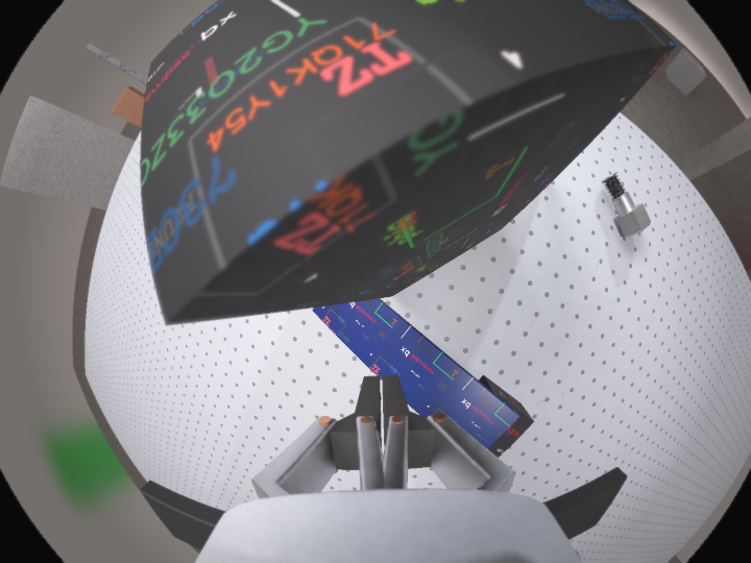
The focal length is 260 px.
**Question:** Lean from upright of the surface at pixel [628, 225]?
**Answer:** 29 deg

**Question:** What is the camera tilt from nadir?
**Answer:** 12 deg

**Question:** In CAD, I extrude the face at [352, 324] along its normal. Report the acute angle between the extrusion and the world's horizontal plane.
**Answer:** 76 deg

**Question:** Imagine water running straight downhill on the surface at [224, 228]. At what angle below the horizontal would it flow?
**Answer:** 0 deg

